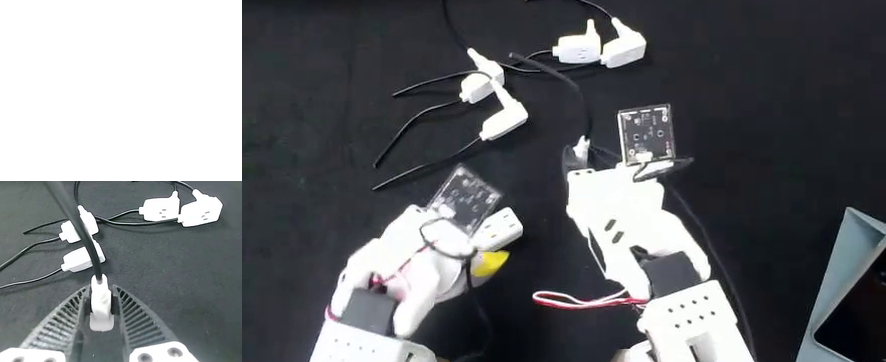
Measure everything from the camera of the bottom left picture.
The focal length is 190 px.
Q: Looking at this photo, what's the depth of point (39, 285) in cm? No need to be exact. Don't use digits.
A: Twenty-six centimetres.
Q: Let me know the depth of the plug at (100, 312). Report lengths in cm. No need to be exact. Don't use digits.
A: Twelve centimetres.
Q: which one closer to camera, point (113, 253) or point (141, 299)?
A: Point (141, 299).
